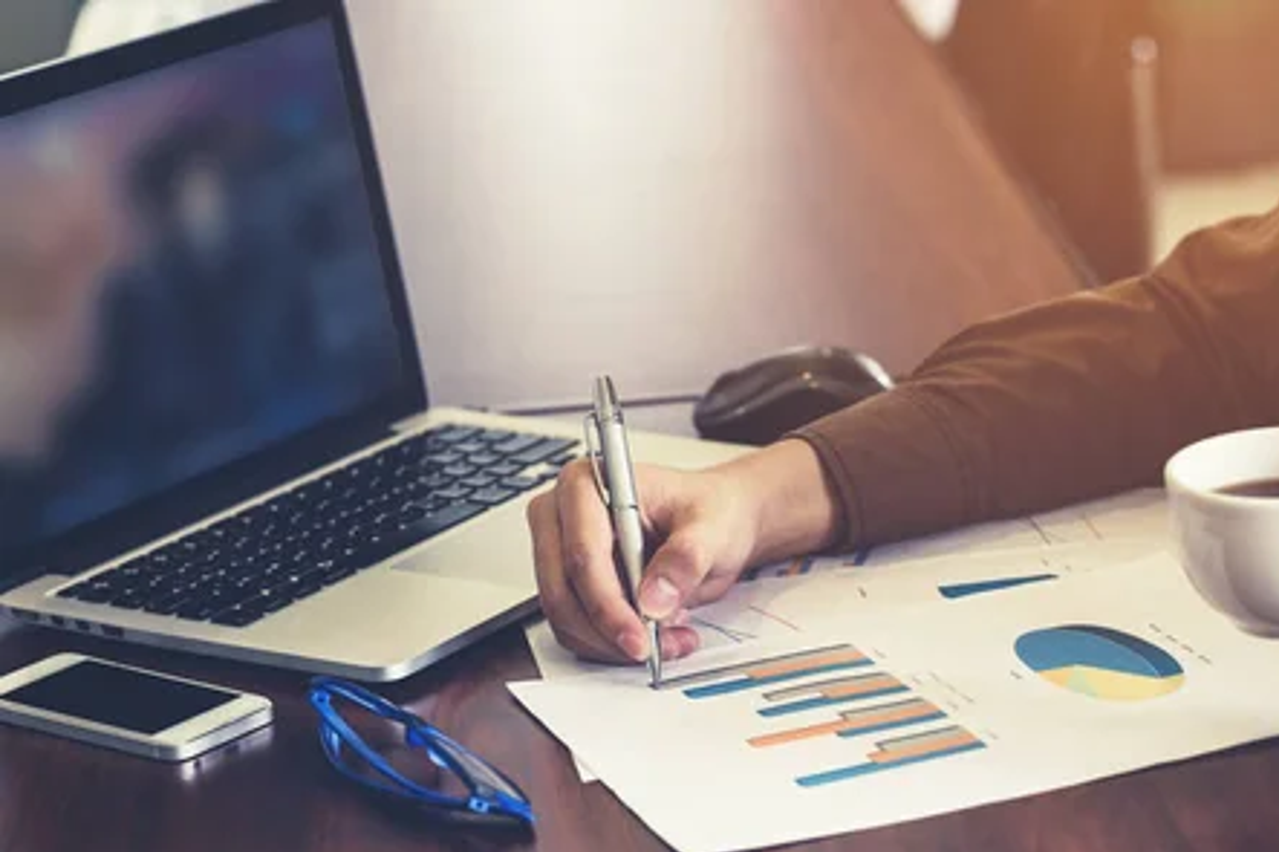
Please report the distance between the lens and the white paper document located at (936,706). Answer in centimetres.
Looks like 131.0 cm.

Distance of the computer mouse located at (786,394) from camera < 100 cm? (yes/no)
no

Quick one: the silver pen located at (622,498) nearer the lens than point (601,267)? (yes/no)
yes

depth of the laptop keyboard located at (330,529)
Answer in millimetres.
Somewhere near 1500 mm.

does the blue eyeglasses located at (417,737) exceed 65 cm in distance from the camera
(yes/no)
yes

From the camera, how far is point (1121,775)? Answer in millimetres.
Somewhere near 1257 mm.

